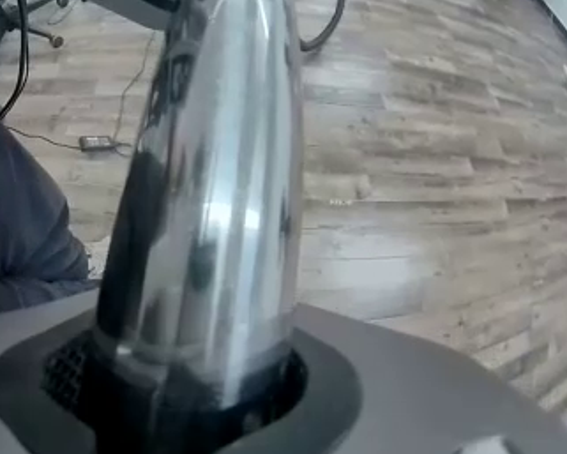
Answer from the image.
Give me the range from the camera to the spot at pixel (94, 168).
About 29.3 inches.

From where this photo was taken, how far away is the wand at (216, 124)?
About 2.4 inches.

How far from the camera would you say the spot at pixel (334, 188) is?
About 38.4 inches.

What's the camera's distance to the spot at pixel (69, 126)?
About 29.0 inches.

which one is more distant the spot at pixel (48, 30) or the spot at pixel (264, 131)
The spot at pixel (48, 30).

